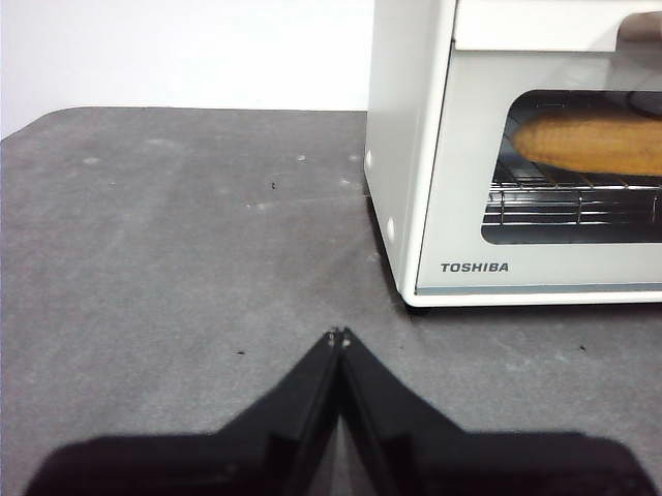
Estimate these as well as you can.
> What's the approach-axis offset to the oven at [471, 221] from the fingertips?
14.7 cm along the approach axis.
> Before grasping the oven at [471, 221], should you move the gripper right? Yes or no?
yes
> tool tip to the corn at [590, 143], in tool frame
Move 12.8 cm right, 3.7 cm up and 14.2 cm forward.
